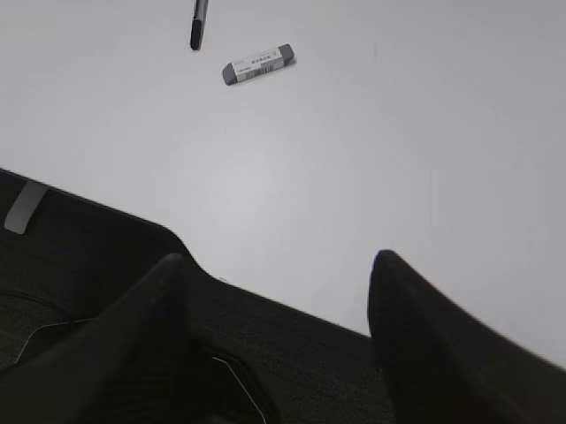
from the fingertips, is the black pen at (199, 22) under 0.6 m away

yes

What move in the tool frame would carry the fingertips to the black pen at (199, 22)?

0.067 m to the left, 0.052 m up, 0.329 m forward

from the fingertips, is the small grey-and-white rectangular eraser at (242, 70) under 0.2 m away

no

